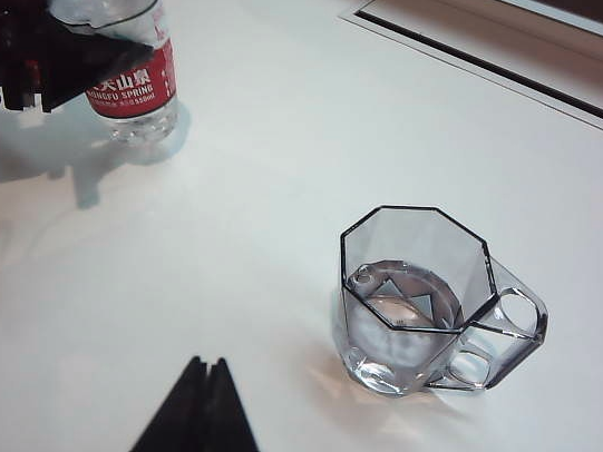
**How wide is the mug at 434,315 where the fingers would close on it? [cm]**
Somewhere near 10.1 cm.

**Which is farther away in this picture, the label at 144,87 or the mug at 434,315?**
Looks like the label.

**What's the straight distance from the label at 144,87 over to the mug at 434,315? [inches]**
approx 10.4 in

